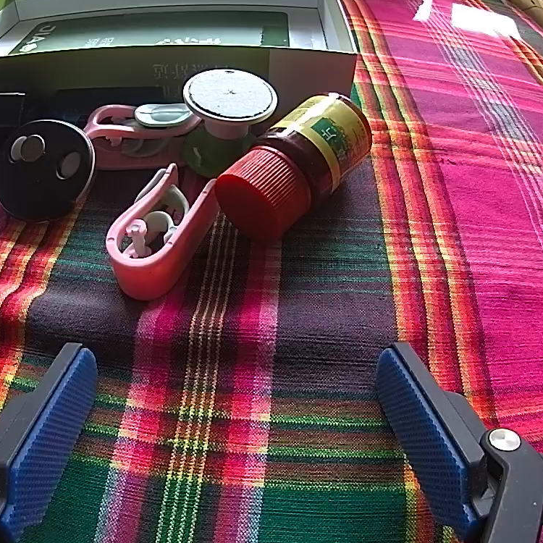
Which way must the camera pan, left or right, for the black round disc to leave the frame without ever passing the middle?
Right.
A hand reaching in from which edge of the photo is more likely to knock the green box at 132,25, left or right?
Left.
Is this statement false or true: the black round disc is not to the left of the red cap at 261,192?
False.
If the robot shifts sideways to the camera's left, does it go toward or away from the green box at 132,25?
Toward.
